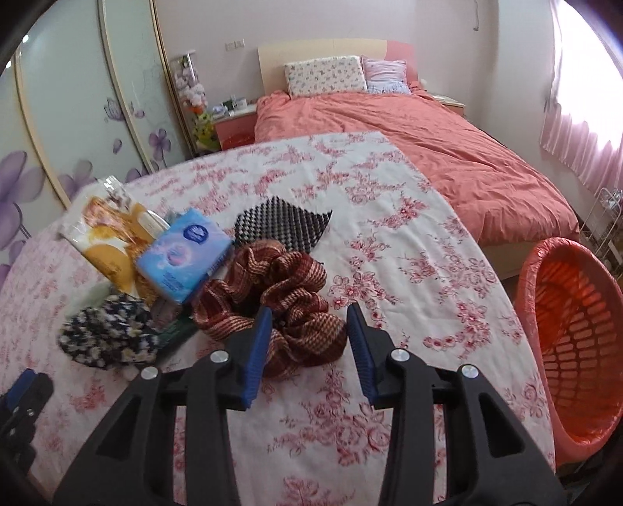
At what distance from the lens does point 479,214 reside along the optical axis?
0.565m

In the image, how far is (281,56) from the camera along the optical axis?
1.566 m

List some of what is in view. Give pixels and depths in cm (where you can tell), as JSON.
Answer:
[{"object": "snack bag", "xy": [109, 234], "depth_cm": 14.3}, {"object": "orange laundry basket", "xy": [576, 343]}, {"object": "red-brown scrunchie", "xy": [273, 288], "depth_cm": 13.6}, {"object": "blue tissue pack", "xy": [183, 253], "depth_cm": 17.2}]

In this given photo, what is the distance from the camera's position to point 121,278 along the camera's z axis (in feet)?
0.462

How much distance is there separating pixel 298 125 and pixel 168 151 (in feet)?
4.296

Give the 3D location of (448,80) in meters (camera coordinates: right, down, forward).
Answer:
(1.559, -1.959, 1.814)

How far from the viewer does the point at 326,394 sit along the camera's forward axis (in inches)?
4.90

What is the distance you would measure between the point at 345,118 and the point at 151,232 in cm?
138.0

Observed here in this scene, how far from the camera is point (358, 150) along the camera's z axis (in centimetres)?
32.6

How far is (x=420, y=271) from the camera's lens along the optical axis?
17.7 cm

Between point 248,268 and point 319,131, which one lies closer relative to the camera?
point 248,268

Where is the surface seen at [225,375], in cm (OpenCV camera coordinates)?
(-2.8, 4.0, 6.9)

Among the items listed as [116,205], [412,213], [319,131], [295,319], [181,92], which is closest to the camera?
[295,319]

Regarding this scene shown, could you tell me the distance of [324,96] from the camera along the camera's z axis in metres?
1.639

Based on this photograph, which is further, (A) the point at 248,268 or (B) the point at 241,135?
(B) the point at 241,135

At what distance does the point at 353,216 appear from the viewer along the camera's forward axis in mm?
227

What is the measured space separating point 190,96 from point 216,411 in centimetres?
239.6

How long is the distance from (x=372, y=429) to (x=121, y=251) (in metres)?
0.217
